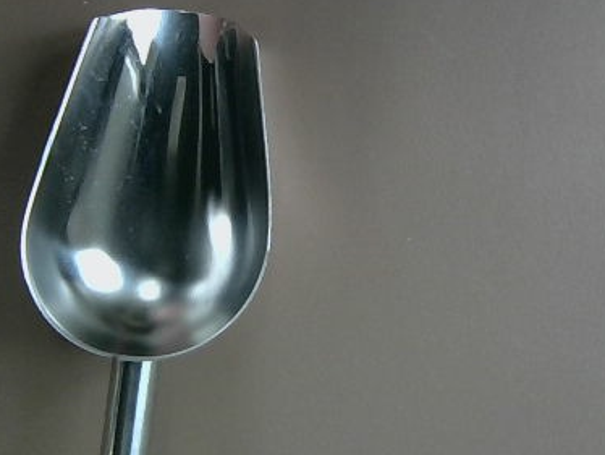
Question: Tell me the distance from the camera to pixel x=573, y=125. Answer in inches.
Answer: 13.0 inches

Question: camera to the metal scoop at x=149, y=199 distance pls
Answer in inches.
Answer: 12.6 inches

